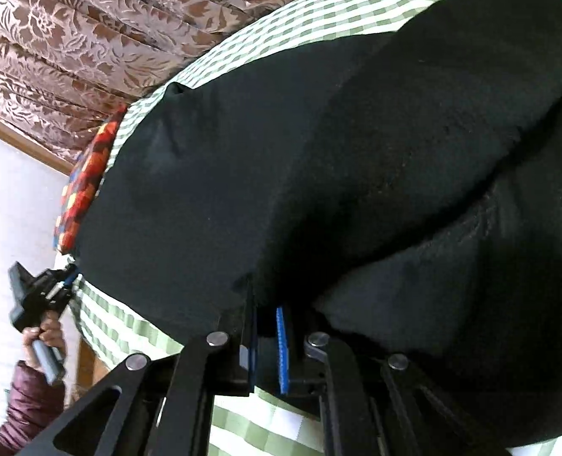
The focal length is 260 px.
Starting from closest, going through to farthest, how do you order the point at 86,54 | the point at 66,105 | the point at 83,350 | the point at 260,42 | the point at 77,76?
the point at 260,42 < the point at 86,54 < the point at 77,76 < the point at 66,105 < the point at 83,350

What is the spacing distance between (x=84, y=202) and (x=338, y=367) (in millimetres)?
663

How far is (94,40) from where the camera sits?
0.32 meters

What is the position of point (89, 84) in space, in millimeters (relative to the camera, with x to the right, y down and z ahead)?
(-522, -402, 483)

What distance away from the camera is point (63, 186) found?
4.413 ft

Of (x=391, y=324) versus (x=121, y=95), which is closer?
(x=391, y=324)

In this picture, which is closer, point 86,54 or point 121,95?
point 86,54

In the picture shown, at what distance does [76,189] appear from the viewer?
499 mm

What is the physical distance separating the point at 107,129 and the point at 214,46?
370mm

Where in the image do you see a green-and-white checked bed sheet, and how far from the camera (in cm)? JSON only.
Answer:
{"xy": [263, 429], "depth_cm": 9.9}

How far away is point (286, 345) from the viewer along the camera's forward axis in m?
0.08

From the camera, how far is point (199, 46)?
0.41 meters

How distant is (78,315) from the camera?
32.7cm

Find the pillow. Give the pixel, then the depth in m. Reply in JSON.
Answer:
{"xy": [85, 184], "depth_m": 0.496}

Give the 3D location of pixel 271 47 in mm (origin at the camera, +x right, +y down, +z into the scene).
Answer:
(-8, -212, 250)

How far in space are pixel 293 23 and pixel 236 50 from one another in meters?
0.10

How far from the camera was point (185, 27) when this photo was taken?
35.0 centimetres

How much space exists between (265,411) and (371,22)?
0.31 metres

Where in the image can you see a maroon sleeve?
[28, 399]

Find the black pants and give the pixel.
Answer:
[306,154]

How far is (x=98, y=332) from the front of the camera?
0.26 meters
